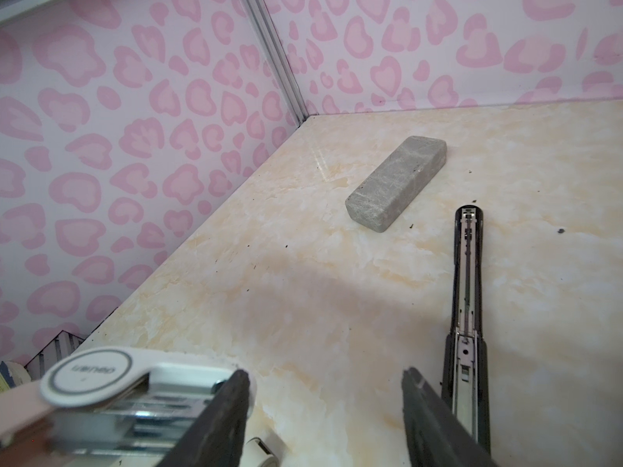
From the lens, the grey speckled block at pixel column 396, row 184 is about 351 millimeters away.
Between the spot at pixel column 167, row 46 and the black stapler at pixel column 467, row 283, the more distant from the lens is the spot at pixel column 167, row 46.
The distance from the camera to the spot at pixel column 619, row 144 comes out to 290 millimeters.
The segment joining the black stapler at pixel column 467, row 283 and the grey speckled block at pixel column 396, row 184 has a length of 158 millimeters.
The picture puts the spot at pixel column 106, row 264 at a depth of 557 millimeters.
